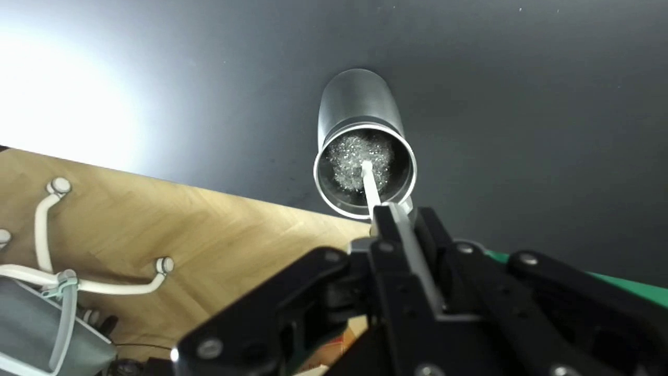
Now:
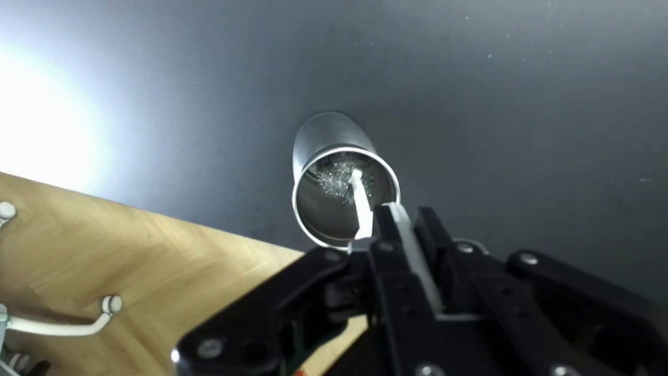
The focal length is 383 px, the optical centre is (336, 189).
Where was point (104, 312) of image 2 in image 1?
[159, 272]
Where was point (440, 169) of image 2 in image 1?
[469, 131]
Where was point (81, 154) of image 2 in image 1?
[123, 137]
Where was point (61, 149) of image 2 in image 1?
[105, 134]
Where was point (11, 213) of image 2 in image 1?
[66, 187]
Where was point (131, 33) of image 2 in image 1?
[156, 16]
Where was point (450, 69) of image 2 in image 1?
[477, 26]
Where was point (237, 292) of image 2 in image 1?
[276, 251]
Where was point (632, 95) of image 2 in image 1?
out of view
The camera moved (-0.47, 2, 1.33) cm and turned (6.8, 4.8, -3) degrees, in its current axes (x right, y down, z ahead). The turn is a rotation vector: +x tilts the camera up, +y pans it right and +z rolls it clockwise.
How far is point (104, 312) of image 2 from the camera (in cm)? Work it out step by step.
Same point in image 1: (159, 272)
Lens distortion: small
Corrected for the turn = (159, 272) rotated by (-6.8, -4.8, 3) degrees = (106, 315)
Shift in y = 315 - 312 = 3 px, too small to triangulate
Estimated depth ~ 141.0 cm
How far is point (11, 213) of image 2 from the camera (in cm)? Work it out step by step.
Same point in image 1: (66, 187)
Lens distortion: small
Corrected for the turn = (66, 187) rotated by (-6.8, -4.8, 3) degrees = (13, 218)
Shift in y = 218 - 213 = 5 px, too small to triangulate
Estimated depth ~ 130.0 cm
